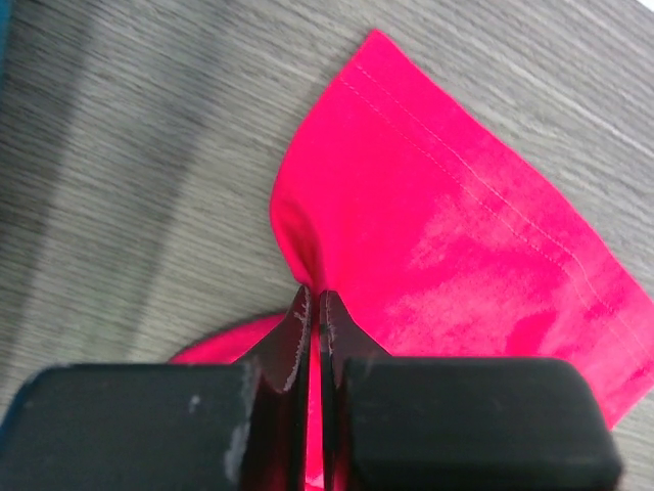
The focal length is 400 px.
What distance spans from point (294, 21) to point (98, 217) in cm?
9.3

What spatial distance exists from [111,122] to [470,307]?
0.487ft

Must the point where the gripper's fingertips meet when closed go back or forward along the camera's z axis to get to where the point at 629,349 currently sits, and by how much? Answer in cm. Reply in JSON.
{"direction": "forward", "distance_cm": 3.3}

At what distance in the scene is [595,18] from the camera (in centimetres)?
14.4

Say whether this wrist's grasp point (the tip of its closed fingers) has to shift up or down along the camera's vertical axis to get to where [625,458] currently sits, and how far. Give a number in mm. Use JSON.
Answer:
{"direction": "down", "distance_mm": 89}

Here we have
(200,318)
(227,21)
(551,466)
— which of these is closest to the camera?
(551,466)

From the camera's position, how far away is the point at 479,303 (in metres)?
0.164

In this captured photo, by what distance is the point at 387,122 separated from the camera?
141 millimetres

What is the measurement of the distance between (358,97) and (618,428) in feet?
0.662

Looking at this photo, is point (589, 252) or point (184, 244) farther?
point (589, 252)

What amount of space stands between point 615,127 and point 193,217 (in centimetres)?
16.5

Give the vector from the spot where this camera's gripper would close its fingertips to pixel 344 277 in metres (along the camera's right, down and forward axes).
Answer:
(0.010, -0.007, 0.003)

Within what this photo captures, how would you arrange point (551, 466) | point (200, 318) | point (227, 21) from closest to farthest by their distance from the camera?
point (551, 466) < point (227, 21) < point (200, 318)

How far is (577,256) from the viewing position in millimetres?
166

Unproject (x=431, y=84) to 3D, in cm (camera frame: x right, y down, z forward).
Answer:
(3.7, -5.7, 14.1)

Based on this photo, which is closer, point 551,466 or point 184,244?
point 551,466

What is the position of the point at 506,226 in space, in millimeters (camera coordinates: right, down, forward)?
(70, -8, 157)

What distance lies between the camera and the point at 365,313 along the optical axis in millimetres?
157

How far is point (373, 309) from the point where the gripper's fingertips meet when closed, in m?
0.023

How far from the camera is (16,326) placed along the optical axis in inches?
5.52

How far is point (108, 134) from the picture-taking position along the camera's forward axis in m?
0.130

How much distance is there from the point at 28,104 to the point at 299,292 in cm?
10.4

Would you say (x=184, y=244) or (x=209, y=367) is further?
(x=184, y=244)

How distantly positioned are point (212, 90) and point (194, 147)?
20 millimetres

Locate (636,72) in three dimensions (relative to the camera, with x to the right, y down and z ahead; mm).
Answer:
(118, -67, 152)

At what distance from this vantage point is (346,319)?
10.9 cm

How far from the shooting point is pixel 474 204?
0.502 feet
